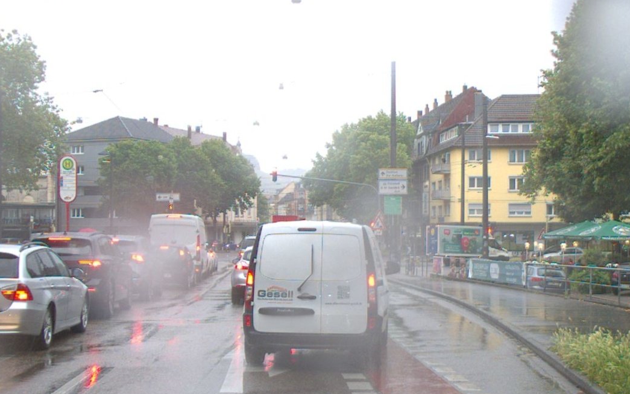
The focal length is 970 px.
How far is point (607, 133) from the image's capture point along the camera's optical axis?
33.4m

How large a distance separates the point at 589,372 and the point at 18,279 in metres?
7.52

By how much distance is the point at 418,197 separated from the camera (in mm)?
58093

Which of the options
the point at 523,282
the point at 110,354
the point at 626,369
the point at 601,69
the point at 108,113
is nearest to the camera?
the point at 626,369

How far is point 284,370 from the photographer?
11.5m

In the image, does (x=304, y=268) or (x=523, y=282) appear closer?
(x=304, y=268)

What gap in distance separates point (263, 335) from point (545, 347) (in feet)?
15.8

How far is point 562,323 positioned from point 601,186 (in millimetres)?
20776

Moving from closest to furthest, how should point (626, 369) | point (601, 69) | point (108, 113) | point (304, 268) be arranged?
point (626, 369)
point (304, 268)
point (601, 69)
point (108, 113)

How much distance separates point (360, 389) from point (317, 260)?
1.60 m

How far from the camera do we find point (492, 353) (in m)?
14.3

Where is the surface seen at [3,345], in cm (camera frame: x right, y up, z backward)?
(-419, -191, -1327)

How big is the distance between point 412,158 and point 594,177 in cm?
2251

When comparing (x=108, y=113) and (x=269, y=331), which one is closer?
(x=269, y=331)

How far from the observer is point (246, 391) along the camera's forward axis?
410 inches

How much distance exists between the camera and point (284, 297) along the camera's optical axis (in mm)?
11562

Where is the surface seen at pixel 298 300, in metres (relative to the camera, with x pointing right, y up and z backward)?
(-0.20, -1.17, -11.54)

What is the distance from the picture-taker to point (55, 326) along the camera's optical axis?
45.8 ft

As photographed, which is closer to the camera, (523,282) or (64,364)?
(64,364)

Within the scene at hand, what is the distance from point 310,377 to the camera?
37.5 ft

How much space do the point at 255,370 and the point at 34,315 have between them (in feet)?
10.9

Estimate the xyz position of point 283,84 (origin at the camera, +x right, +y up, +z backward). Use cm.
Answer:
(-186, 635, -5844)

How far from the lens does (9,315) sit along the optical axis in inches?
508
